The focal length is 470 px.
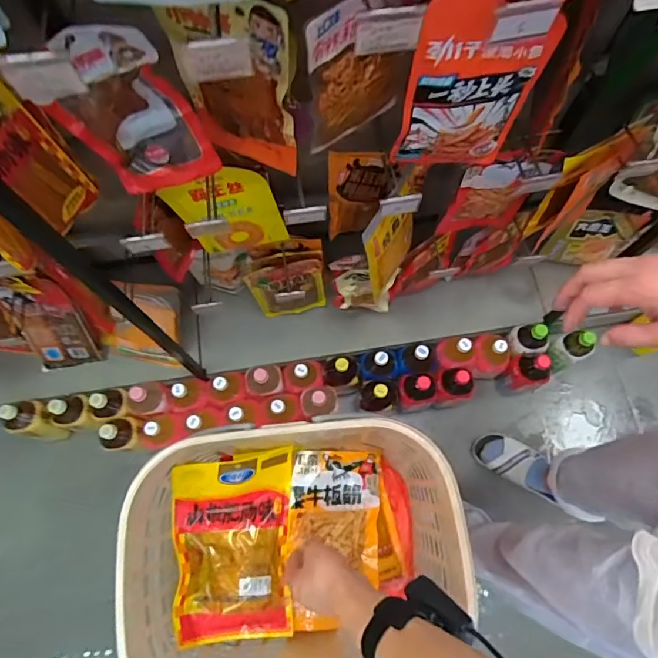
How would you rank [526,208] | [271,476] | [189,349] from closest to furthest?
[271,476] → [526,208] → [189,349]

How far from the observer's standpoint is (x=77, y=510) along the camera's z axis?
1.364 m

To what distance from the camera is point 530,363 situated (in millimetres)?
1126

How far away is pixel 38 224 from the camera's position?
1.727ft

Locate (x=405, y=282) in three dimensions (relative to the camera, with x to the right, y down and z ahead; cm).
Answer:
(18.0, -10.9, 110.8)

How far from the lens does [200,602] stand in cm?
62.7

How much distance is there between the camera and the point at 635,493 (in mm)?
693

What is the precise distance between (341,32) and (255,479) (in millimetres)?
566

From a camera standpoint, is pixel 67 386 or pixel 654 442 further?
pixel 67 386

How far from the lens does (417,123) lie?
60.3 centimetres

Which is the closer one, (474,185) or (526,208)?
(474,185)

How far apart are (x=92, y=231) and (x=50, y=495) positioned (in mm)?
825

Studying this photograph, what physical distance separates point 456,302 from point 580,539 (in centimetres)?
66.1

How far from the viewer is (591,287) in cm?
40.4

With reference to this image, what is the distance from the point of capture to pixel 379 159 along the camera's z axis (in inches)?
29.96

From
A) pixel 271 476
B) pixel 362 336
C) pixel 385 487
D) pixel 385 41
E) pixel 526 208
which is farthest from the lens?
pixel 362 336

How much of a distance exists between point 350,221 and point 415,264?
0.595 feet

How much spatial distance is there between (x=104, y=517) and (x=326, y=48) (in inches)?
54.95

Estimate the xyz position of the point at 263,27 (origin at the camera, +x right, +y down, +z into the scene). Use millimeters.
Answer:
(-71, -327, 509)

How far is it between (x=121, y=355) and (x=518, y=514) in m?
1.056

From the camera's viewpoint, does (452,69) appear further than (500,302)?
No

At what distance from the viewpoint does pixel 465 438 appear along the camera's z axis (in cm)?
122.7

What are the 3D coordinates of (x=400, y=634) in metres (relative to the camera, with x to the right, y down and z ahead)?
(0.061, 0.262, 0.401)
